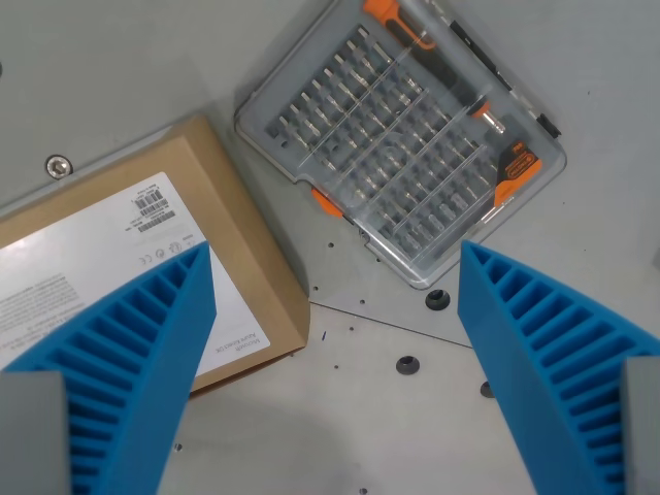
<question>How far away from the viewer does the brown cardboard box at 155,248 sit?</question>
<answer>369mm.</answer>
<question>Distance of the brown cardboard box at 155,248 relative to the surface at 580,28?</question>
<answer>286mm.</answer>
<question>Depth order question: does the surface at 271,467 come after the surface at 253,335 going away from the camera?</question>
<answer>Yes.</answer>
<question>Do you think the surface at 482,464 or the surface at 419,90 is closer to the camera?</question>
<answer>The surface at 419,90.</answer>
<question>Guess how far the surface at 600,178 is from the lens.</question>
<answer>419mm.</answer>
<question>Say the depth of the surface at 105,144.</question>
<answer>406mm.</answer>
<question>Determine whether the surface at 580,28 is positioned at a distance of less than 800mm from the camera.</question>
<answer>Yes.</answer>
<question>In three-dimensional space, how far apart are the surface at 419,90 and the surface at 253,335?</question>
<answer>183mm.</answer>
